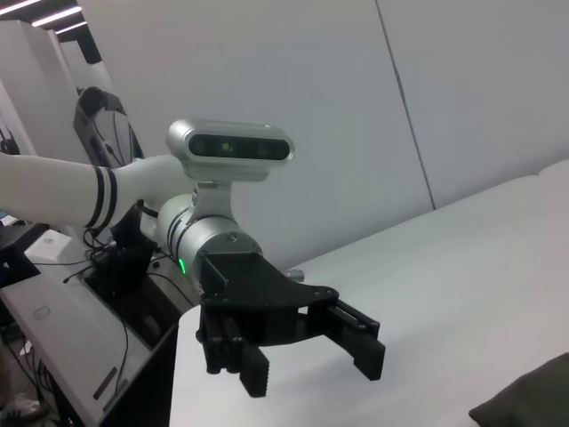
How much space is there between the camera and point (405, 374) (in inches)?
19.45

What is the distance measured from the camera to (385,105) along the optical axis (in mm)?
835

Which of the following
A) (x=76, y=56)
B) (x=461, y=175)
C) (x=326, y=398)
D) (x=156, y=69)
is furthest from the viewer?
(x=76, y=56)

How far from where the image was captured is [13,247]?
1.695m

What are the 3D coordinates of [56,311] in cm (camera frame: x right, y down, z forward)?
(-72.2, 29.8, 168.4)

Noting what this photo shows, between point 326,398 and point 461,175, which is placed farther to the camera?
point 461,175

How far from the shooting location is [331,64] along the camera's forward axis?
0.805 m

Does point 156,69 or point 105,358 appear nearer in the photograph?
point 156,69

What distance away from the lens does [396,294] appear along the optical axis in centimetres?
64.6

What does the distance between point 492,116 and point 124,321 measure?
1401 millimetres

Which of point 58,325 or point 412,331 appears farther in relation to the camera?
point 58,325

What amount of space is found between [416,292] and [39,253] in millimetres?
1476

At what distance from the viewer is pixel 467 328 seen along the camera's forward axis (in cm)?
52.7

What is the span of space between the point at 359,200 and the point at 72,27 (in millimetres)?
2822

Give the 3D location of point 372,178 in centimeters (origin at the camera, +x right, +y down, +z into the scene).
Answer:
(13.3, -6.0, 86.2)

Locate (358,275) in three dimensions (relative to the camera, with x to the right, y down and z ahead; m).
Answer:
(0.094, 0.082, 0.736)

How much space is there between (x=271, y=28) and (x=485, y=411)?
0.584 meters

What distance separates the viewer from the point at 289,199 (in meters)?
0.849

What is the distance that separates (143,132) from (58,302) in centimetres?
111.5

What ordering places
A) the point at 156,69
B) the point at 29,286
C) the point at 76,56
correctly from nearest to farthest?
1. the point at 156,69
2. the point at 29,286
3. the point at 76,56

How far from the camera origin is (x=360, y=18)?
793 mm

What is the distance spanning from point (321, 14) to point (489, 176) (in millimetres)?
376

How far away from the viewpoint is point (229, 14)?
764mm
